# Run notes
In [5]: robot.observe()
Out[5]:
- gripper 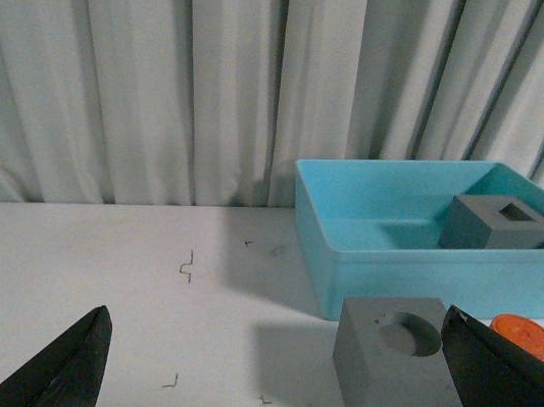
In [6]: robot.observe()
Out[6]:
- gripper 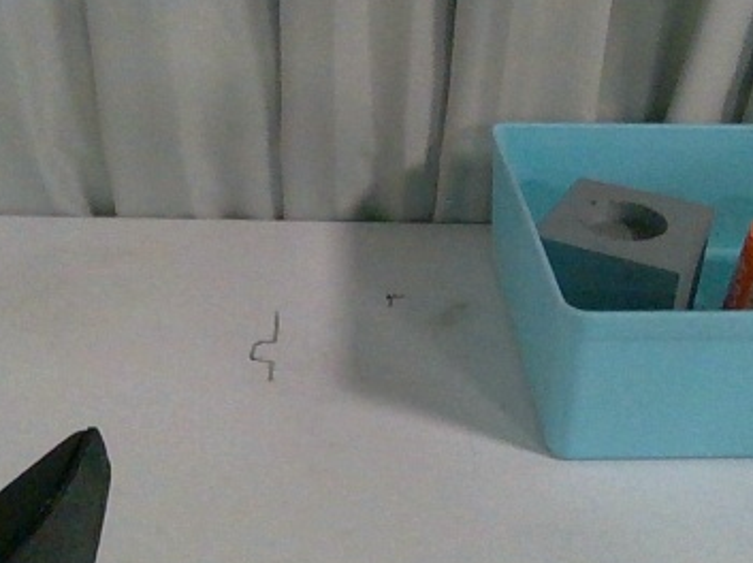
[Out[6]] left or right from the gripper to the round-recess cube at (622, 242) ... right
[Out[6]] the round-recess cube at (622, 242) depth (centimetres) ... 49.7
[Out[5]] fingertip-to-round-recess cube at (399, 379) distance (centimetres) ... 24.6
